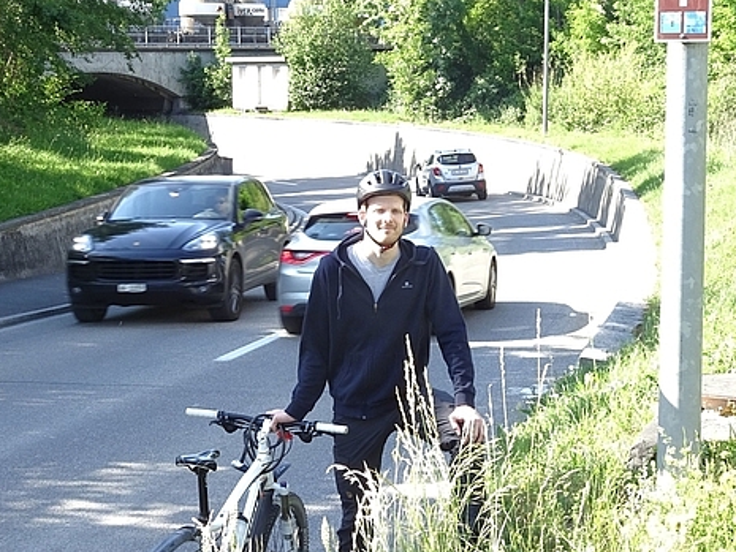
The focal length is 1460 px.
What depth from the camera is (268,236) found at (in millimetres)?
19265

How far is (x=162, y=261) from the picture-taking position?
16835 millimetres

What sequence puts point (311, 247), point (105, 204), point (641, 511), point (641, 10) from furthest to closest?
point (641, 10), point (105, 204), point (311, 247), point (641, 511)

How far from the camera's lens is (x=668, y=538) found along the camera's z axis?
12.8ft

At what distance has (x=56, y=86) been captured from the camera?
1498 inches

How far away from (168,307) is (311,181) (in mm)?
43224

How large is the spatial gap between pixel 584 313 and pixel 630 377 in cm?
824

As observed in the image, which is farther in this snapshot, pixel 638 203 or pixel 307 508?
pixel 638 203

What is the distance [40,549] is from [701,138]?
12.2 feet

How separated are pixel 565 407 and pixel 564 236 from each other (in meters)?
24.4

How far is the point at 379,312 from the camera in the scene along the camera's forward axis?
5.26 metres

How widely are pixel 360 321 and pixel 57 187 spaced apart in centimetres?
2409

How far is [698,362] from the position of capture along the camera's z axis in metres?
5.83

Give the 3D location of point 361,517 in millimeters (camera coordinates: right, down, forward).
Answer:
(-19, 741, 4451)

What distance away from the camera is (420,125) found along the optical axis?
6619 cm

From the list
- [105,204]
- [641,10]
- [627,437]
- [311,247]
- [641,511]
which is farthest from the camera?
[641,10]

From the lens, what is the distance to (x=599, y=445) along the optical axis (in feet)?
23.0

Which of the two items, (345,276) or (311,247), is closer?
(345,276)

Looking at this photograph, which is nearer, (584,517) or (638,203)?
(584,517)

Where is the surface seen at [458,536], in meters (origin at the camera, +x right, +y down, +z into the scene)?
(0.29, 0.85, 4.75)

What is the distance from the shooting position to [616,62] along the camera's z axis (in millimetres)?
54575

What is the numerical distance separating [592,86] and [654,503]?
5180cm

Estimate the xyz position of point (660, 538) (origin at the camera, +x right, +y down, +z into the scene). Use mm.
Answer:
(800, 718, 3988)
